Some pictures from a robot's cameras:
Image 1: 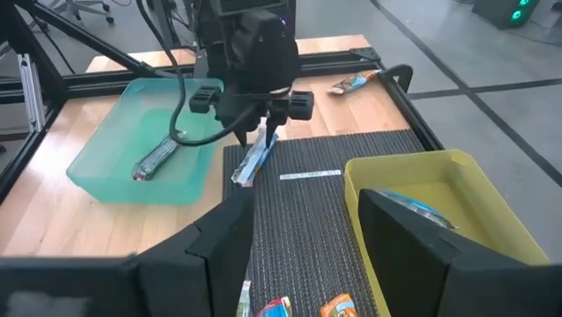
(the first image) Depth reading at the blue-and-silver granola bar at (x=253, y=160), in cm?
about 47.3 centimeters

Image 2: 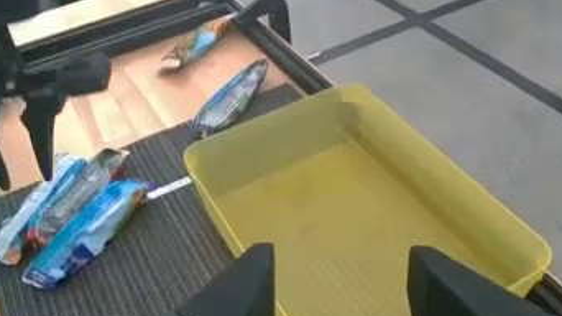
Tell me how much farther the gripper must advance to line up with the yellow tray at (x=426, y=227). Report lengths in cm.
about 32.4 centimeters

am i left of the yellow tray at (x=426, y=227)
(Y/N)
Y

